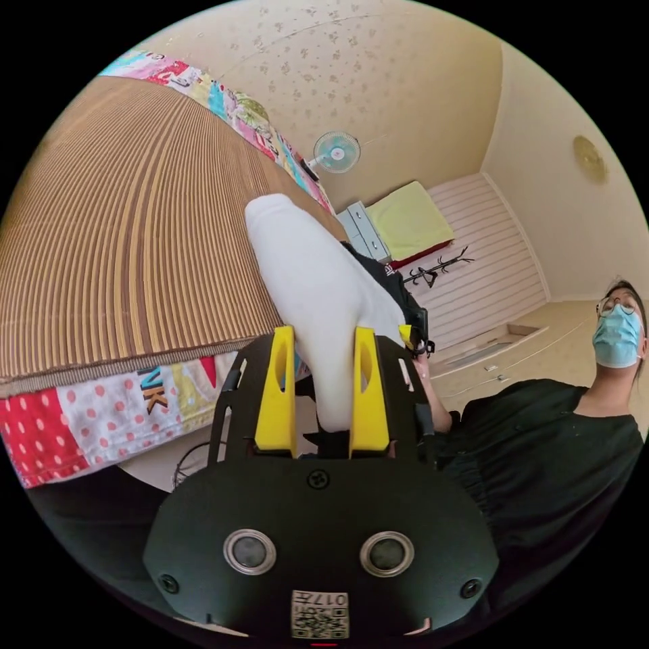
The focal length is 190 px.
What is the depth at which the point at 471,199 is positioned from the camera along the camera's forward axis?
210.0 centimetres

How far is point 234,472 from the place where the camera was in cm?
4.5

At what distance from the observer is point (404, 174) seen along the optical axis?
1.99 meters

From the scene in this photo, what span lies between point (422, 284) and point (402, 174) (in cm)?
164.0

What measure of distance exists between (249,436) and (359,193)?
9.639 ft

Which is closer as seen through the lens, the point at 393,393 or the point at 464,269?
the point at 393,393

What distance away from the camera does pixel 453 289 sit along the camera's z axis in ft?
8.06

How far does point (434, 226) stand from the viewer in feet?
7.05

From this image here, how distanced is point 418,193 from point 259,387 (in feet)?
10.33

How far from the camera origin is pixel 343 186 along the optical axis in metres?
2.01

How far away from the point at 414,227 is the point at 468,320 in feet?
5.23

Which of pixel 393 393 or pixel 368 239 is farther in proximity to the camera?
pixel 368 239

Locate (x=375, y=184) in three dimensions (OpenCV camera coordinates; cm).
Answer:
(63.9, -201.2, 212.2)

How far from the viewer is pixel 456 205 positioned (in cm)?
222.0

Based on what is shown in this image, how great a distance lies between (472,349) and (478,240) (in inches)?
66.51

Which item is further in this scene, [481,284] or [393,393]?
[481,284]

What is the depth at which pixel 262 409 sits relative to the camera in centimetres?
7.2

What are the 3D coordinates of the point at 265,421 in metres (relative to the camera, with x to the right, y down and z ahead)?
(-0.025, 0.035, 0.068)

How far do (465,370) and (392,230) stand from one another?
200.1 centimetres

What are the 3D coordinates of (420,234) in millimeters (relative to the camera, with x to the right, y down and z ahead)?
(1255, -1329, 2237)

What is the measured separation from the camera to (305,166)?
1239 mm
